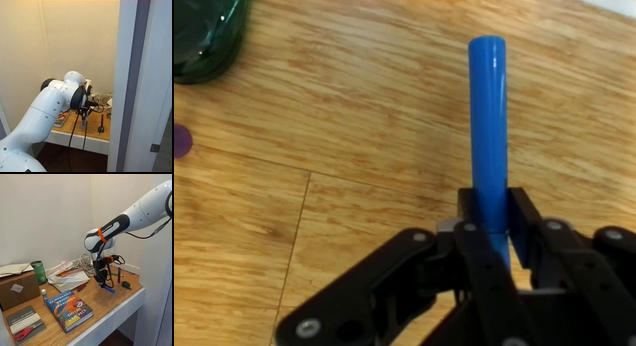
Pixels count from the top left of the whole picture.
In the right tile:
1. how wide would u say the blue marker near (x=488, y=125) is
1.6 cm
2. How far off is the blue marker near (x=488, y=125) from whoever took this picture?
15.8 cm
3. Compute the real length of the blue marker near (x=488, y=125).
9.1 cm
